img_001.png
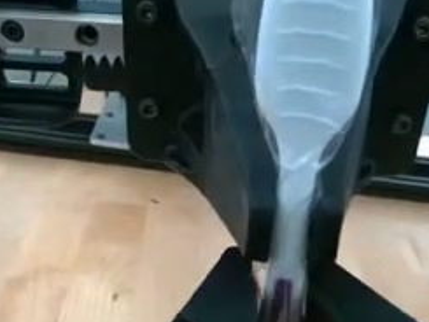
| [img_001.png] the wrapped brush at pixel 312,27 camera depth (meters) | 0.090 |
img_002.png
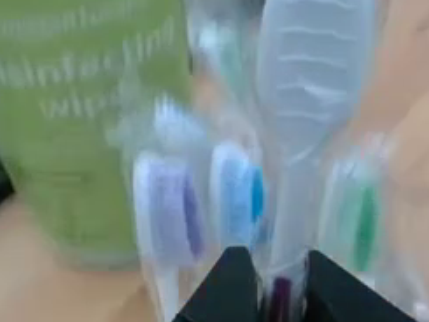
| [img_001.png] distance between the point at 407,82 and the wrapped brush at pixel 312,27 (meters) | 0.057 |
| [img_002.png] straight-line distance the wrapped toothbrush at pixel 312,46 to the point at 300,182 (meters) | 0.024 |
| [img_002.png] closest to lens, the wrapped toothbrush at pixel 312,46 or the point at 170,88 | wrapped toothbrush at pixel 312,46 |
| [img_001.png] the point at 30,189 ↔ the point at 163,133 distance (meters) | 0.402 |
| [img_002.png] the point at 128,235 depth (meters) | 0.303 |
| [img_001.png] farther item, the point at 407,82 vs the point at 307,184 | point at 407,82 |
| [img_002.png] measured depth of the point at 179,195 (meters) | 0.142 |
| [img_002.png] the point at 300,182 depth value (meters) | 0.101 |
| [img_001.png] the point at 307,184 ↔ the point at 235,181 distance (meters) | 0.012 |
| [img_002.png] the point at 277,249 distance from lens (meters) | 0.101 |
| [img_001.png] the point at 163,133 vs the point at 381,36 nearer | point at 381,36 |
